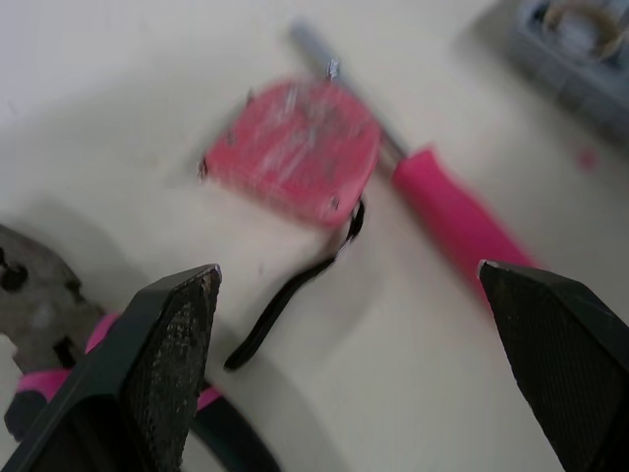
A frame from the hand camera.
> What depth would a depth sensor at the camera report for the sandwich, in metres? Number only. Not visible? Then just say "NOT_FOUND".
NOT_FOUND
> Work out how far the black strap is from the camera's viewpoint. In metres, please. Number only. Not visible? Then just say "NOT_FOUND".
0.137
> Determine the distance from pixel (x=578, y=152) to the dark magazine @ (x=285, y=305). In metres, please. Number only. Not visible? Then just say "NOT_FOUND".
NOT_FOUND
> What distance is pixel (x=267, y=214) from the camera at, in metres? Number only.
0.150
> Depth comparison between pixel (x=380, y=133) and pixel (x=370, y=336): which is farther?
pixel (x=380, y=133)
